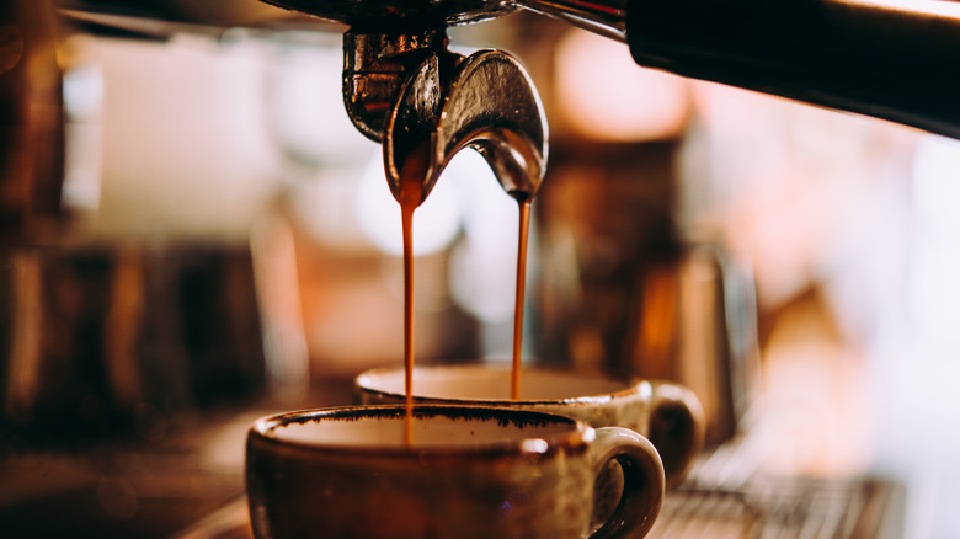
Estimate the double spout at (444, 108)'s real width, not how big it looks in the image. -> That'd be about 0.052 meters.
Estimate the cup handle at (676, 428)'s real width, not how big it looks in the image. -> That'd be about 0.016 meters.
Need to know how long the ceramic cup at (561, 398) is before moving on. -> Estimated 0.098 meters.
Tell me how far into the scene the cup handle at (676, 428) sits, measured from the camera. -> Depth: 0.404 meters.
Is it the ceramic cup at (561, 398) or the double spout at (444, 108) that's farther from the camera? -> That's the ceramic cup.
